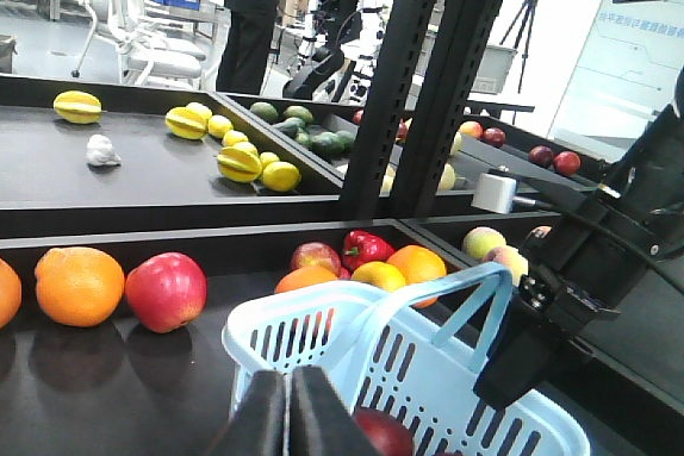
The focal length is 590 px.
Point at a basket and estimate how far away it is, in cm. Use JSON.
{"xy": [396, 362], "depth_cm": 58.1}
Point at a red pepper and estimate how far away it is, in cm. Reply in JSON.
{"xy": [362, 247], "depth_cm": 94.0}
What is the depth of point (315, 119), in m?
1.81
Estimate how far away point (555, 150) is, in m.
1.94
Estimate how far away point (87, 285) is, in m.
0.66
